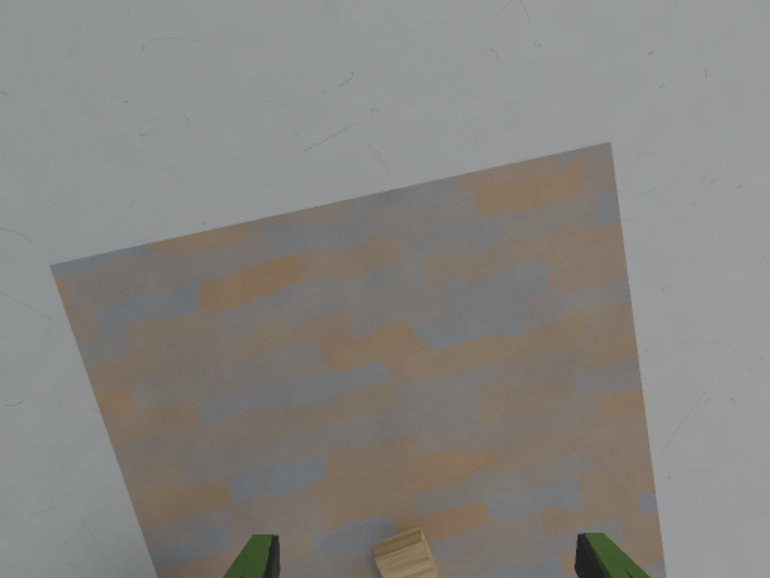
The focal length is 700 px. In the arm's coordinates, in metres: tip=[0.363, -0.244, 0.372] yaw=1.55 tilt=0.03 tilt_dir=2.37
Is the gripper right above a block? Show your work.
Block: pixel (405, 556)
Where the gripper would land: (380, 265)
Offset right in the image ≈ 0.017 m
Offset up in the image ≈ -0.195 m
Image right, in the arm's axes = (cos(yaw), sin(yaw)) = (cos(1.55), sin(1.55)) = (0.021, 1.000)
Image up, in the arm's axes = (-sin(yaw), cos(yaw)) = (-1.000, 0.021)
Move = offset right × image right + offset up × image up = 0.017 × (0.021, 1.000) + (-0.195) × (-1.000, 0.021) = (0.195, 0.013) m
Target = tip + move = (0.363, -0.244) + (0.195, 0.013) = (0.558, -0.231) m
Length of the move = √(0.195² + 0.013²) = 0.195 m
Lined up (within 0.02 m)? 0.195 ≥ 0.02, so no
